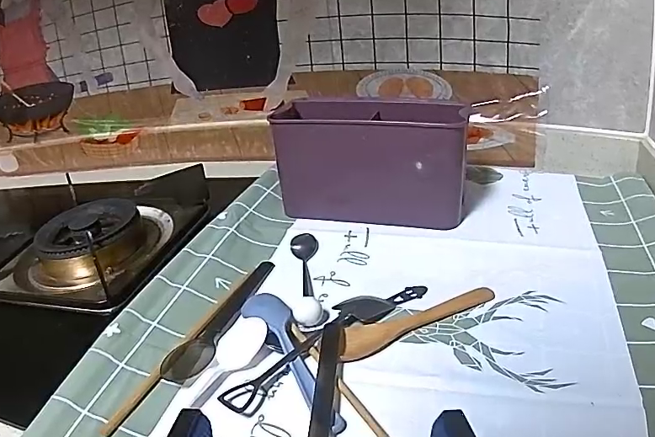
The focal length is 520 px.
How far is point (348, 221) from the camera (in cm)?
51.4
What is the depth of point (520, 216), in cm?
49.5
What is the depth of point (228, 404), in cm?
31.8
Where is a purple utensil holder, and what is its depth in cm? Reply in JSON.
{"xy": [380, 162], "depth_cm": 46.8}
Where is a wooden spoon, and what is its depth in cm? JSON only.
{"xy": [362, 341], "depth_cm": 35.8}
